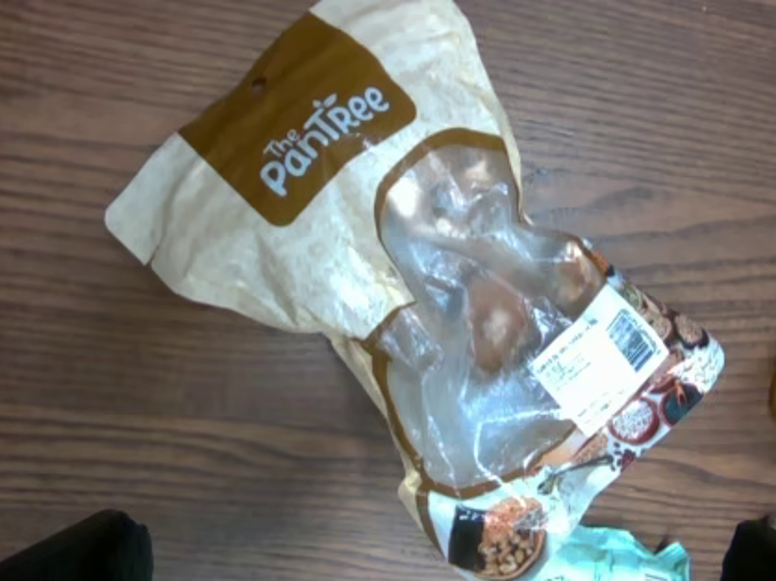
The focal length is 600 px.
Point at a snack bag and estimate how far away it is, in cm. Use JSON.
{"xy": [321, 213], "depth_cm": 20.0}
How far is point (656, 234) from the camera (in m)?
0.275
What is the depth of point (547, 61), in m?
0.260
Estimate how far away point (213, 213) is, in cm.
20.6
